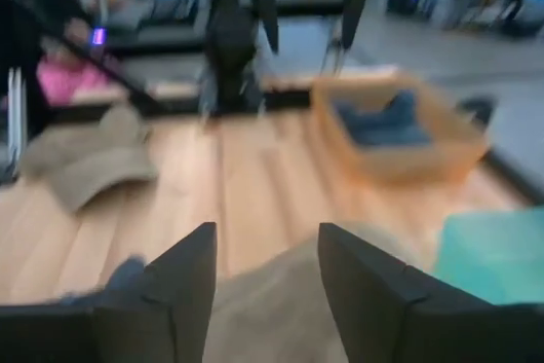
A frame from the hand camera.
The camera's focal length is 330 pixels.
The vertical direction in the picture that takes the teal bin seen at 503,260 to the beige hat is up.
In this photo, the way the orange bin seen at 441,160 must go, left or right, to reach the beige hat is left.
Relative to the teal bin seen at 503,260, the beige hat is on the left in the image.
